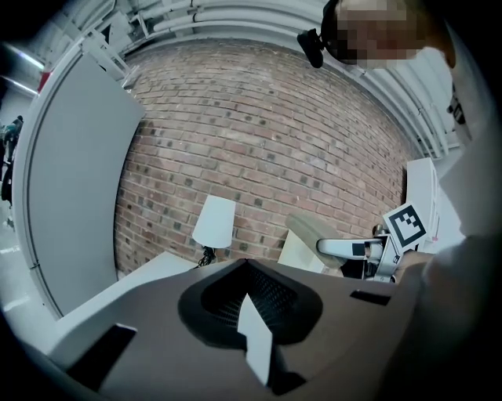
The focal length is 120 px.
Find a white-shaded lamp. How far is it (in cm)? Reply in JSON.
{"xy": [213, 230], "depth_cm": 40.6}
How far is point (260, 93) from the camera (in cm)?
57.4
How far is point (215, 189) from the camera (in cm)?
57.5
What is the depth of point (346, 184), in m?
0.607
